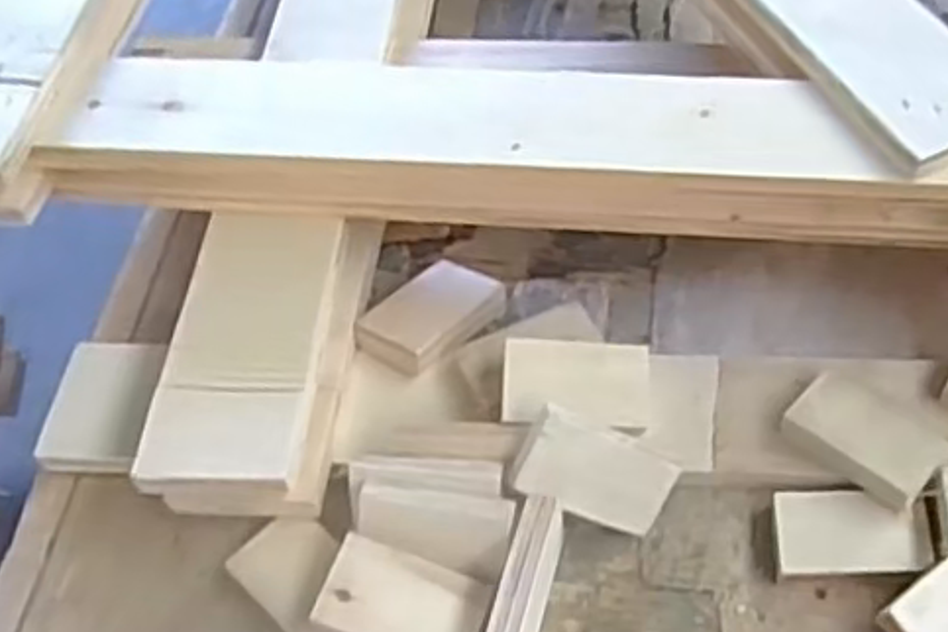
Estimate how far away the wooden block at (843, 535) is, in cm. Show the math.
Edge pixels: (772, 536), (930, 531)
True size ≈ 7.4 cm
Apparent size = √((930 - 772)² + (536 - 531)²) = 158 px
Focal length ≈ 1110 px
Depth = focal length · true size / apparent size = 1110 · 7.4 / 158 = 52.0 cm
